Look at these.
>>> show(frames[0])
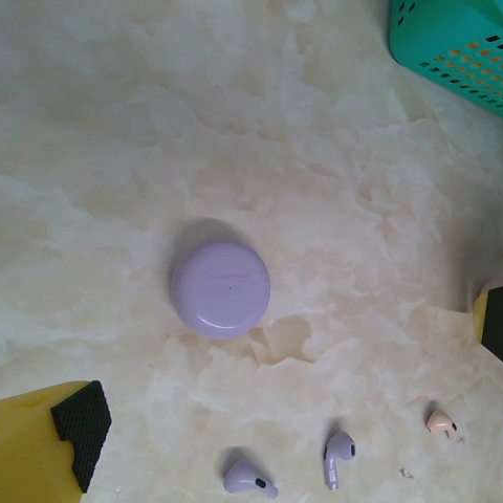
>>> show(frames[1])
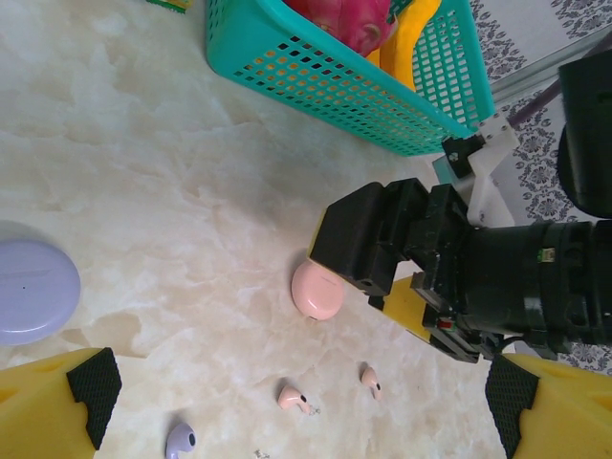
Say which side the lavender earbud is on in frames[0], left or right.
right
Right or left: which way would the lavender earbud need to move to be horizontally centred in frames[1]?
right
